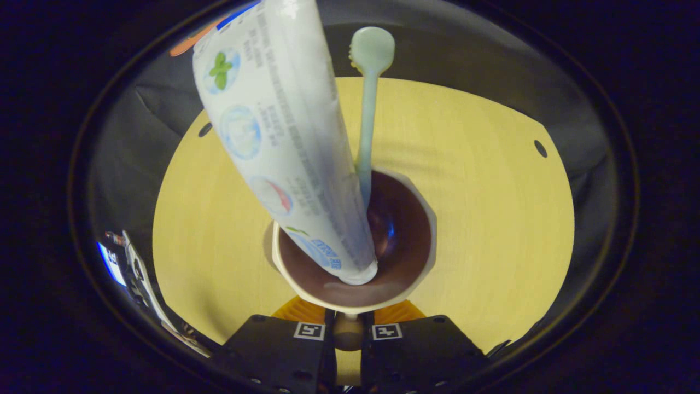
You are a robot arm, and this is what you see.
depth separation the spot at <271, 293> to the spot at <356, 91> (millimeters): 53
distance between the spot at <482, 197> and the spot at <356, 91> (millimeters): 301
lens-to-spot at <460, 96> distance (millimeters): 252
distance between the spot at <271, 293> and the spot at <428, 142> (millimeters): 339
